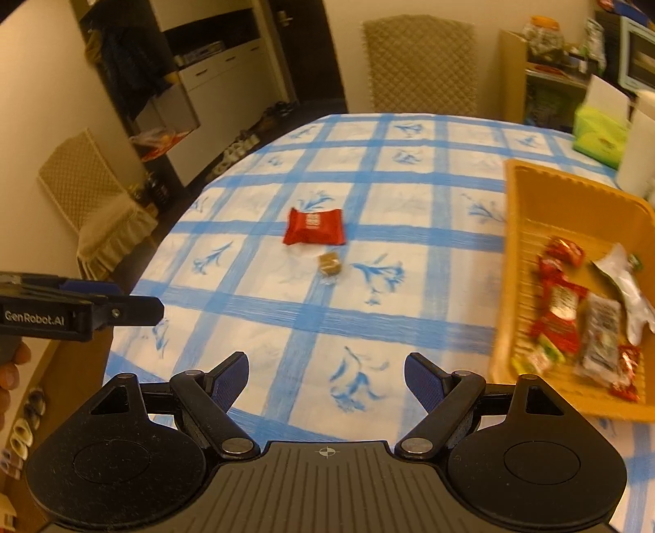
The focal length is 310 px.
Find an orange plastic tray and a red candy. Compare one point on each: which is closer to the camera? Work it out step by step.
Orange plastic tray: at (549, 202), depth ≈ 28.1 cm
Red candy: at (321, 226), depth ≈ 34.1 cm
Depths: 28.1 < 34.1
Closer to the camera: orange plastic tray
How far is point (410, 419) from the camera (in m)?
0.213
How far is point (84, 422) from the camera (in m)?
0.052
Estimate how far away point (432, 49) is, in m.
0.833
